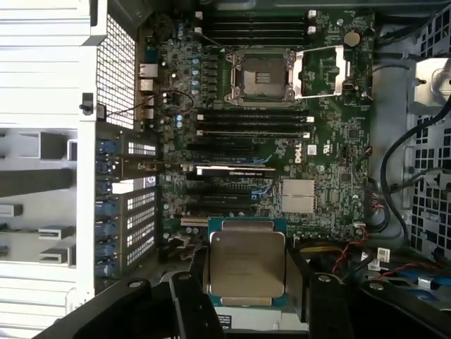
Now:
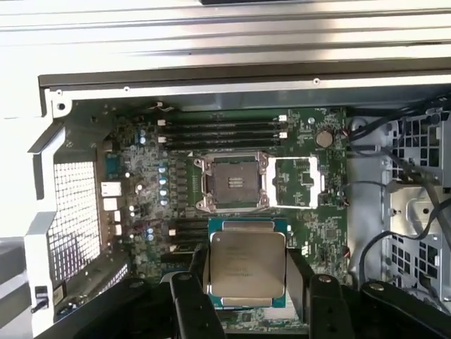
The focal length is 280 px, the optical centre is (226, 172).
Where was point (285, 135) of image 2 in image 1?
[313, 30]
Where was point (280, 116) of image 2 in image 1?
[310, 11]
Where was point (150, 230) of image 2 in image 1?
[179, 117]
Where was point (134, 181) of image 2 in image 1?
[169, 73]
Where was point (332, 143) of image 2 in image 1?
[359, 44]
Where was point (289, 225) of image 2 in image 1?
[312, 121]
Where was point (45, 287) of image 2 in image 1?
[91, 96]
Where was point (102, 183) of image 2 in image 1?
[141, 65]
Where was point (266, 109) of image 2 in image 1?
[297, 10]
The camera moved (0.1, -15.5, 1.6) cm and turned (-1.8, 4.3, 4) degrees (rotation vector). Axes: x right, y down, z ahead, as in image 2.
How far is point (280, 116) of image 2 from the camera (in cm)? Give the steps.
Match in image 1: (310, 11)
Lens distortion: small
With the camera's turn undone = (310, 11) rotated by (1.8, -4.3, -4) degrees = (277, -3)
Disparity in y = -3 - 116 = -119 px
Pixels from centre = -3 - 172 = -175 px
Depth = (focal length * move down - pixels from centre * move ahead) / disparity = (280 * (-15.5) - (-175) * 1.6) / (-119) = (-4340 - (-280)) / (-119) = -4060 / (-119) = 34.1 cm
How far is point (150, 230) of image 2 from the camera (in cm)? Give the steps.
Match in image 1: (179, 117)
Lens distortion: small
With the camera's turn undone = (179, 117) rotated by (1.8, -4.3, -4) degrees = (153, 111)
Disparity in y = 111 - 230 = -119 px
Pixels from centre = 111 - 172 = -61 px
Depth = (focal length * move down - pixels from centre * move ahead) / disparity = (280 * (-15.5) - (-61) * 1.6) / (-119) = (-4340 - (-97.6)) / (-119) = -4242.4 / (-119) = 35.7 cm
